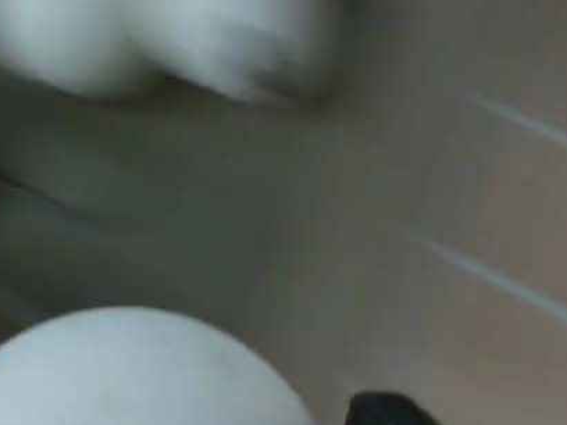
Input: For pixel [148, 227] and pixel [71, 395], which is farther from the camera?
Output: pixel [148, 227]
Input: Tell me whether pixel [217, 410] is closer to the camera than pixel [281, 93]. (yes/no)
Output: yes
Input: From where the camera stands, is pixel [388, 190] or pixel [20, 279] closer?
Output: pixel [388, 190]
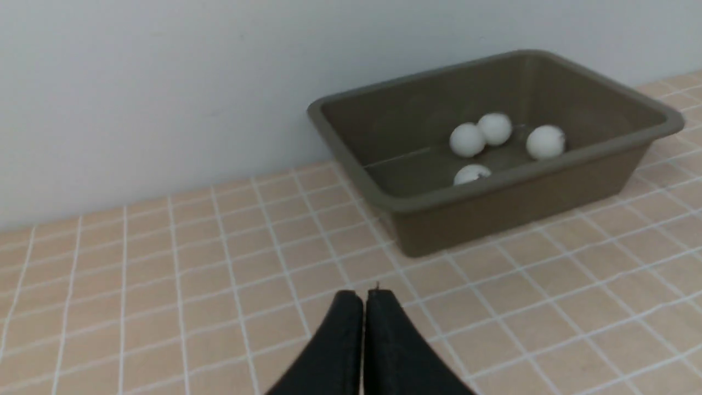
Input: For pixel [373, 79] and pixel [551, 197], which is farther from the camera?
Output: pixel [373, 79]
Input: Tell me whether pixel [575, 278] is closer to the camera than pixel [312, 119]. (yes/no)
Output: yes
